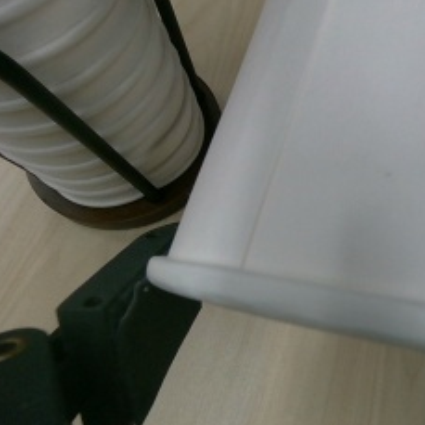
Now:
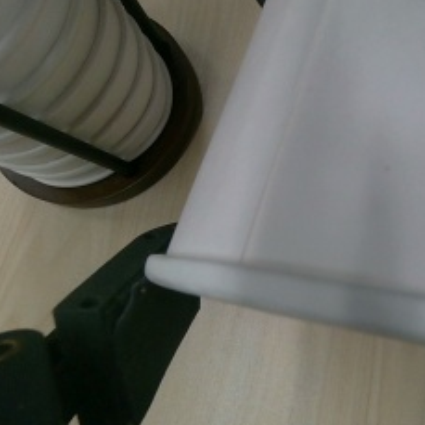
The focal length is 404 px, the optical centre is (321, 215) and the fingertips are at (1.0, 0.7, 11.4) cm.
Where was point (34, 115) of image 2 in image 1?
[94, 129]
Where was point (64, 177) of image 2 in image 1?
[96, 195]
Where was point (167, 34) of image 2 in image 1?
[208, 89]
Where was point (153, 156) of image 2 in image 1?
[178, 187]
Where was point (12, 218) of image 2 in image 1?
[33, 233]
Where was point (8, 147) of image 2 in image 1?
[56, 159]
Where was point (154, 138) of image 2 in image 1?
[183, 170]
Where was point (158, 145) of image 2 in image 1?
[184, 178]
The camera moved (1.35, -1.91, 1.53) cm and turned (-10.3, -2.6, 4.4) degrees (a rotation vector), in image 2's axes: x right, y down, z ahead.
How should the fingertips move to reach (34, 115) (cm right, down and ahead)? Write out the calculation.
Same point in image 1: (94, 129)
Lens distortion: small
With the camera's turn undone = (94, 129) rotated by (10.3, 2.6, -4.4) degrees = (98, 70)
Shift in x = 98 − 34 = 64 px
Pixels from centre = 98 − 321 = -223 px
Depth = (focal length × move right − pixels from centre × move ahead) / shift = (404 × 1.35 − (-223) × 1.53) / 64 = (545.4 − (-341.19)) / 64 = 886.59 / 64 = 13.9 cm
Right of the camera = (x − centre x) × depth / focal length = (34 − 321) × 13.9 / 404 = -9.9 cm
Down from the camera = (y − centre y) × depth / focal length = (115 − 215) × 13.9 / 404 = -3.4 cm
From the fingertips = (right, down, depth) − fingertips = (-9.9, -3.4, 13.9) − (1.0, 0.7, 11.4) = (-10.9, -4.1, 2.5) cm
Between the fingers? no
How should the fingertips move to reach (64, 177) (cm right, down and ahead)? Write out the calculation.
Same point in image 1: (96, 195)
Lens distortion: small
With the camera's turn undone = (96, 195) rotated by (10.3, 2.6, -4.4) degrees = (111, 139)
Shift in x = 111 − 64 = 47 px
Pixels from centre = 111 − 321 = -210 px
Depth = (focal length × move right − pixels from centre × move ahead) / shift = (404 × 1.35 − (-210) × 1.53) / 47 = (545.4 − (-321.3)) / 47 = 866.7 / 47 = 18.4 cm
Right of the camera = (x − centre x) × depth / focal length = (64 − 321) × 18.4 / 404 = -11.7 cm
Down from the camera = (y − centre y) × depth / focal length = (177 − 215) × 18.4 / 404 = -1.7 cm
From the fingertips = (right, down, depth) − fingertips = (-11.7, -1.7, 18.4) − (1.0, 0.7, 11.4) = (-12.7, -2.4, 7.0) cm
Between the fingers? no
